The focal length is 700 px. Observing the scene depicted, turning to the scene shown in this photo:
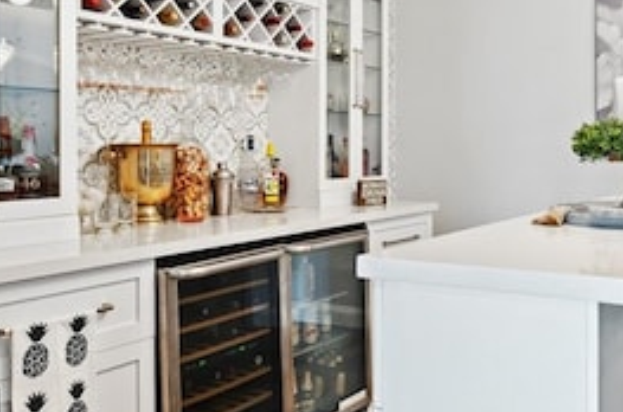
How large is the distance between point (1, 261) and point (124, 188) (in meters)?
0.91

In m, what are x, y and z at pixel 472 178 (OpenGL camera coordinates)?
(0.97, 0.16, -4.07)

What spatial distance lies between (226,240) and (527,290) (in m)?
1.48

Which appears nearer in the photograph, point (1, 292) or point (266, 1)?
point (1, 292)

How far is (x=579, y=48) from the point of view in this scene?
3.62 metres

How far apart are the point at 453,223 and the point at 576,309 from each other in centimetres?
312

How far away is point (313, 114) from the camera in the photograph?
341cm

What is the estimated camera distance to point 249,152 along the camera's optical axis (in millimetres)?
3410

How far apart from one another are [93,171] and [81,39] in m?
0.50

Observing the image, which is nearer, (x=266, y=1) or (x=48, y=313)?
(x=48, y=313)

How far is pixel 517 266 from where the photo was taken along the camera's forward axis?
1.15 metres

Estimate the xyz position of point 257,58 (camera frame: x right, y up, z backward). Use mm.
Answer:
(-223, 665, -3216)

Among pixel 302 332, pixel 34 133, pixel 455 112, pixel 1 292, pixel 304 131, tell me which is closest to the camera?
pixel 1 292

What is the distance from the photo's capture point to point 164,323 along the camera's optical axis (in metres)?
2.31

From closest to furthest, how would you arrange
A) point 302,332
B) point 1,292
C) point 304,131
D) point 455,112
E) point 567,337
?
point 567,337
point 1,292
point 302,332
point 304,131
point 455,112

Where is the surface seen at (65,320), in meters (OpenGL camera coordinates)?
(-0.64, -0.30, -2.06)

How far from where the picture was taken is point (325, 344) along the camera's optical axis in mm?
3088

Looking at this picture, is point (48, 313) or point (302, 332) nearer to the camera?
point (48, 313)

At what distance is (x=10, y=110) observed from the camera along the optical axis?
7.37ft

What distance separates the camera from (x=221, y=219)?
3089 millimetres

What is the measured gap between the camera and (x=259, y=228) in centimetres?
266

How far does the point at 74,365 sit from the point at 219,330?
0.62 m

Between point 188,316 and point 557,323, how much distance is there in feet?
5.15
